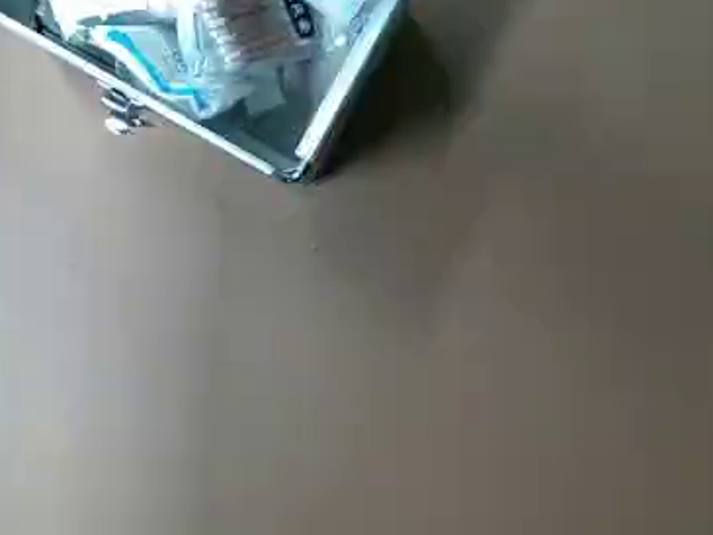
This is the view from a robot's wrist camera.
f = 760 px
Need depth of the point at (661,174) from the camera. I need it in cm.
58.5 cm

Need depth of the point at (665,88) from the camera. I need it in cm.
58.0 cm

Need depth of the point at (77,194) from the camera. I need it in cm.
59.2 cm

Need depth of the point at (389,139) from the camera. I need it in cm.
58.6 cm

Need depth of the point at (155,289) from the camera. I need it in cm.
59.7 cm

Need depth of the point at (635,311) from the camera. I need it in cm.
59.4 cm

